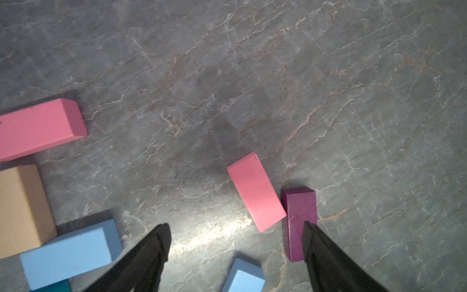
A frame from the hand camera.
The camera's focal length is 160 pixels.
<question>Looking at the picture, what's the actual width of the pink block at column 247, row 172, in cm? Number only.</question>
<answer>2.8</answer>
